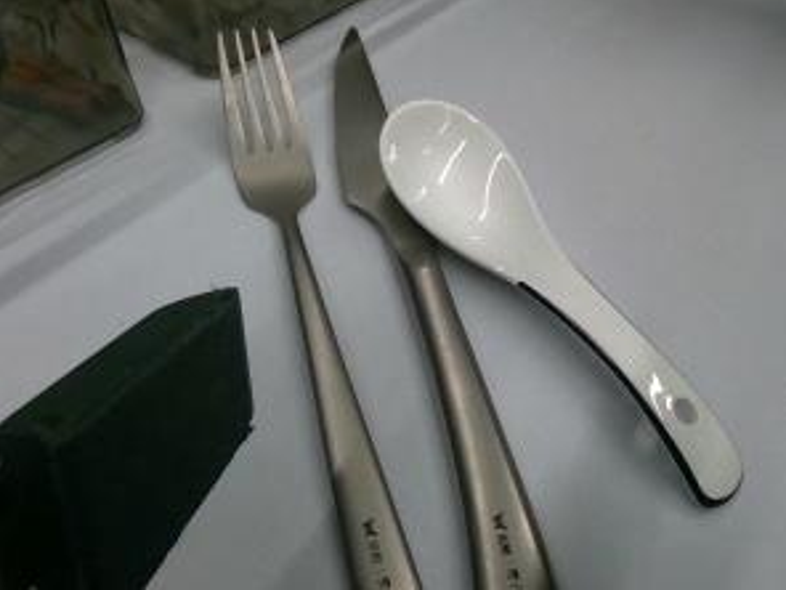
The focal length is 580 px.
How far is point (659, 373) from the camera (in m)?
0.14
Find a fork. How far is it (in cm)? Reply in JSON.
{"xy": [274, 171], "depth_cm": 17.9}
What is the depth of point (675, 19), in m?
0.29
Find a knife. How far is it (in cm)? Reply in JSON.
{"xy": [505, 535], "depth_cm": 11.7}
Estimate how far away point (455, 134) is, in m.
0.18
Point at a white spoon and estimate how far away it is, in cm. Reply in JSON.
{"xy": [458, 184], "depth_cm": 16.8}
